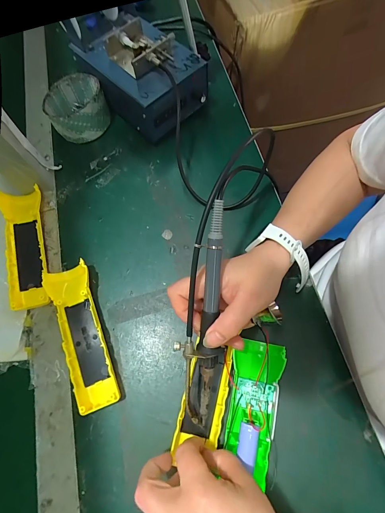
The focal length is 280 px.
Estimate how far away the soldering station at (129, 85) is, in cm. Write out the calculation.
Endpoints: (83, 16), (195, 111)
Real size ≈ 21.8 cm
Size in pixels = √((195 - 83)² + (111 - 16)²) = 147 px
Depth = focal length · real size / size in pixels = 280 · 21.8 / 147 = 41.5 cm
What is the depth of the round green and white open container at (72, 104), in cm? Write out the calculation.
Endpoints: (76, 72), (76, 143)
Real size ≈ 10.7 cm
Size in pixels = 143 - 72 = 71 px
Depth = focal length · real size / size in pixels = 280 · 10.7 / 71 = 42.2 cm
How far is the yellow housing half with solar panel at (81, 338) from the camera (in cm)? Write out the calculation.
Endpoints: (64, 270), (103, 408)
Real size ≈ 16.2 cm
Size in pixels = √((103 - 64)² + (408 - 270)²) = 143 px
Depth = focal length · real size / size in pixels = 280 · 16.2 / 143 = 31.7 cm
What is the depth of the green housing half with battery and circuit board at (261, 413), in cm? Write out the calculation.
Endpoints: (282, 346), (259, 486)
Real size ≈ 14.2 cm
Size in pixels = √((282 - 259)² + (486 - 346)²) = 142 px
Depth = focal length · real size / size in pixels = 280 · 14.2 / 142 = 28.0 cm
